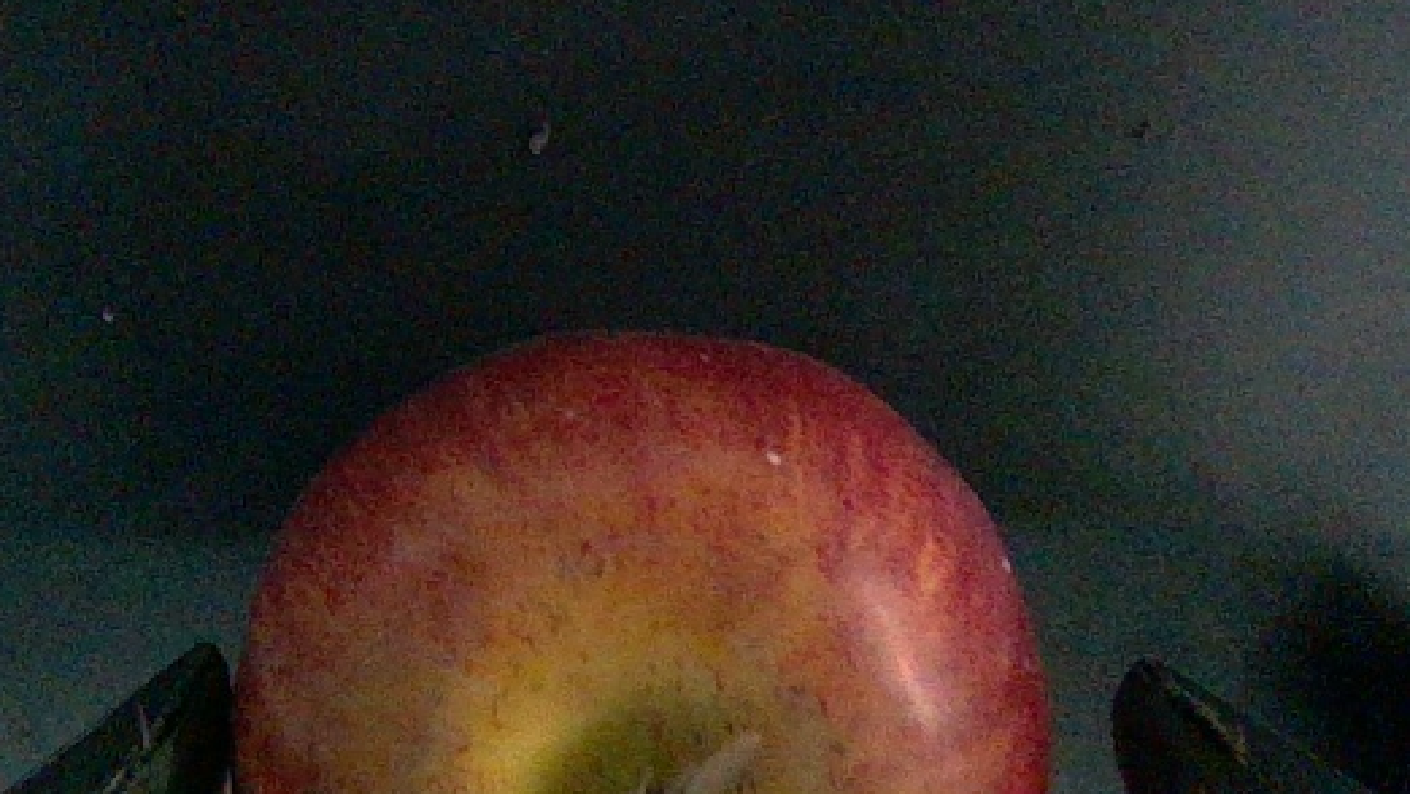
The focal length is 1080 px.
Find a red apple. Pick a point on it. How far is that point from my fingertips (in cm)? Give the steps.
Where the fingertips would meet: at (668, 692), depth ≈ 10.0 cm
Red apple: at (636, 708), depth ≈ 7.1 cm
Forward = object depth − fingertip depth = 7.1 − 10.0 = -2.9 cm
Right of the fingertips ≈ -0.4 cm
Down from the fingertips ≈ -0.5 cm
Distance = √(forward² + right² + down²) = √((-2.9)² + (-0.4)² + (-0.5)²) = 3.0 cm
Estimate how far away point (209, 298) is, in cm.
13.1
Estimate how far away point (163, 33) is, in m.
0.129
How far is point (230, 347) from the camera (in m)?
0.131
